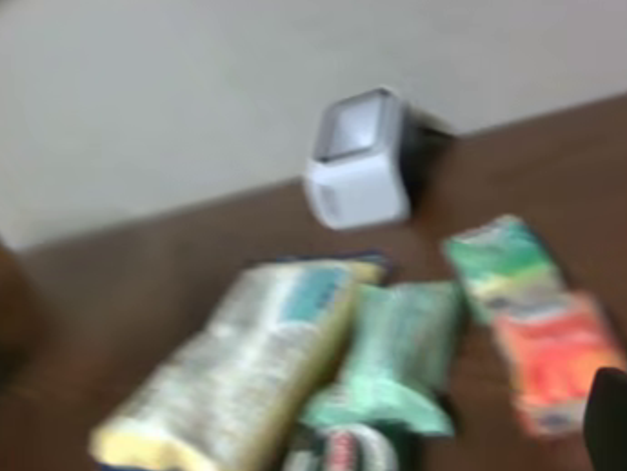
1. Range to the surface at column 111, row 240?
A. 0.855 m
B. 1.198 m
A
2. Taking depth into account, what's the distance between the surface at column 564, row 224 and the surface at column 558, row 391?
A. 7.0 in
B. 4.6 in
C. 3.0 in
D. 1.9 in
A
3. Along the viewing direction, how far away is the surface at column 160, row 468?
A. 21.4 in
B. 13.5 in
B
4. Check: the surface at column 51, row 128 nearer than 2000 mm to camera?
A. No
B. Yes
B
